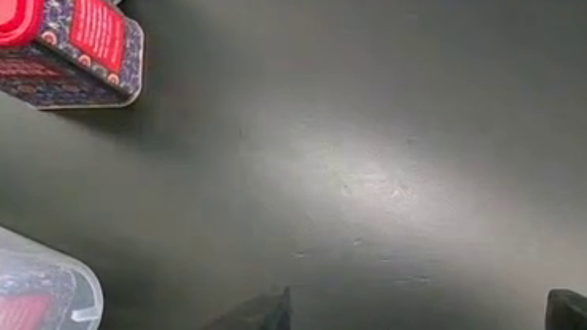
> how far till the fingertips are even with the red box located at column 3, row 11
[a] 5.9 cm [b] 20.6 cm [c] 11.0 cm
[c] 11.0 cm
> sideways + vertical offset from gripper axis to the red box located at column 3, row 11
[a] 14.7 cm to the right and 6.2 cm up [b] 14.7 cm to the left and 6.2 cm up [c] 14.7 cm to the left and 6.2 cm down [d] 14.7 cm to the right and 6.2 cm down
[b] 14.7 cm to the left and 6.2 cm up
